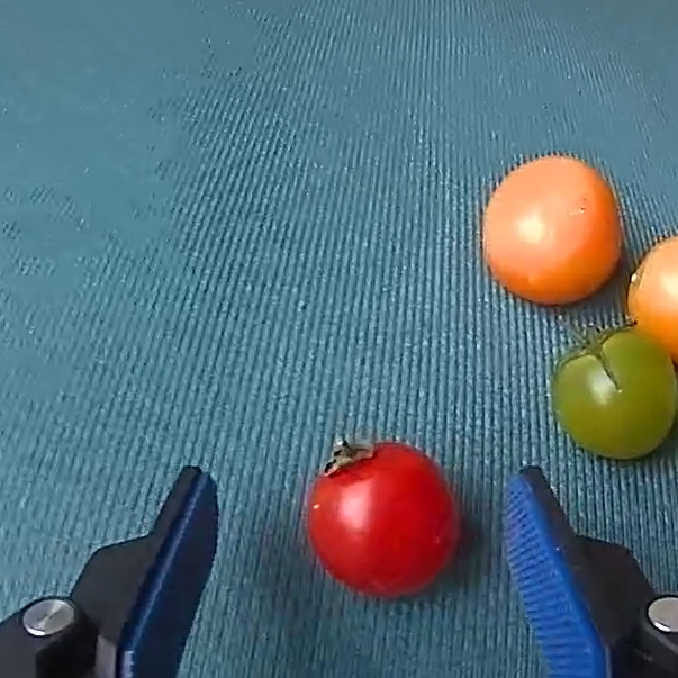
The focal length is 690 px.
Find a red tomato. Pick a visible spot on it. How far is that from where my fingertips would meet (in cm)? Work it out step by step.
Where the fingertips would meet: at (353, 492), depth: about 13.1 cm
Red tomato: at (383, 520), depth: about 12.0 cm
Forward = object depth - fingertip depth = 12.0 - 13.1 = -1.1 cm
Right of the fingertips: about 0.5 cm
Down from the fingertips: about 0.2 cm
Distance = sqrt(forward^2 + right^2 + down^2) = sqrt((-1.1)^2 + 0.5^2 + 0.2^2) = 1.2 cm
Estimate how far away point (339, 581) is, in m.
0.124
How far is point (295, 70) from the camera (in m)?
0.239
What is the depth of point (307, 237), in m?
0.189
